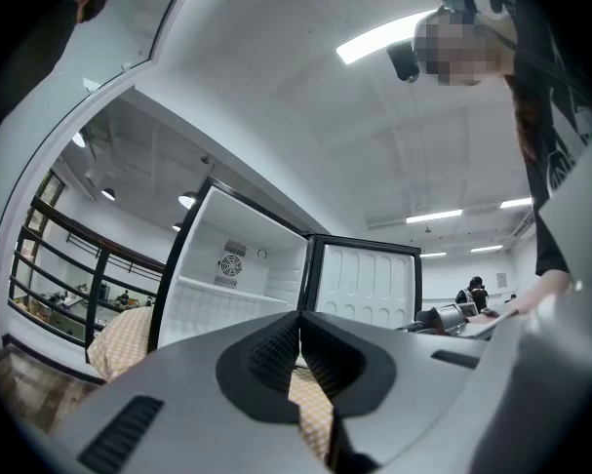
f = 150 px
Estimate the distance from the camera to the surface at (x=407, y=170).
249.9 cm

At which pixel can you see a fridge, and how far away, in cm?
(x=236, y=276), 54.2 cm

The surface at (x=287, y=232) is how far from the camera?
50.9 cm

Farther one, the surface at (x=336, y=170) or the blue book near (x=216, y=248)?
I don't see a blue book.

